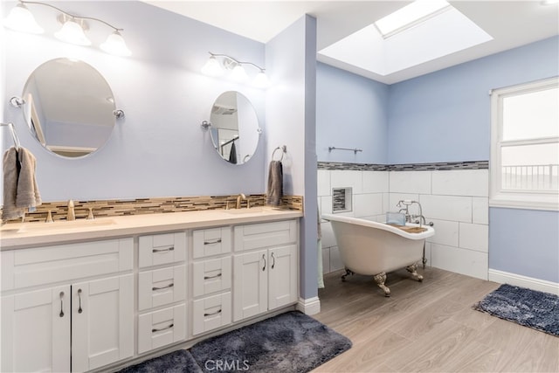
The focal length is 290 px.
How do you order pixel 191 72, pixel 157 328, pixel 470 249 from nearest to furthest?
pixel 157 328 < pixel 191 72 < pixel 470 249

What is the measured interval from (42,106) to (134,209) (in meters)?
0.90

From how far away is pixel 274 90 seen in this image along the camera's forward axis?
2754 millimetres

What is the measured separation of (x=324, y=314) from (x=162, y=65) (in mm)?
2447

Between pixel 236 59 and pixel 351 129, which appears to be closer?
pixel 236 59

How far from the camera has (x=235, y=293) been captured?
209 cm

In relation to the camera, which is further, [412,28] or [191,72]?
[412,28]

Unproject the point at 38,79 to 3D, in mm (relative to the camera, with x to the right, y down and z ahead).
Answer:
(-1585, -702, 1890)

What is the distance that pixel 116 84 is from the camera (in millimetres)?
2133

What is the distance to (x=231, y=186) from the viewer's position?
270cm

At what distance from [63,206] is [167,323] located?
1.05m

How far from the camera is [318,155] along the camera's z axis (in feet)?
10.8

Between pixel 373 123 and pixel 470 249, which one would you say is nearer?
pixel 470 249

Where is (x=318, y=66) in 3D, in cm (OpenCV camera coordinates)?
(45, -138, 330)

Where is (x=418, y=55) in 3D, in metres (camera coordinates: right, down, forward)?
(1.63, -1.53, 3.36)

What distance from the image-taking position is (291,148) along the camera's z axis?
8.37ft

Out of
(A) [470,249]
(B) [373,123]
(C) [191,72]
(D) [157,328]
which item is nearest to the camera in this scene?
(D) [157,328]

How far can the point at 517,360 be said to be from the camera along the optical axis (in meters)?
1.81

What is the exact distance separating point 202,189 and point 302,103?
1.14m

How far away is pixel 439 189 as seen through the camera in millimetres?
3566

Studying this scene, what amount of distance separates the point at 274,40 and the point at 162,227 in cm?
203

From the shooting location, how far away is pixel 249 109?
110 inches

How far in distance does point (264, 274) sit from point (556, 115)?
3234 mm
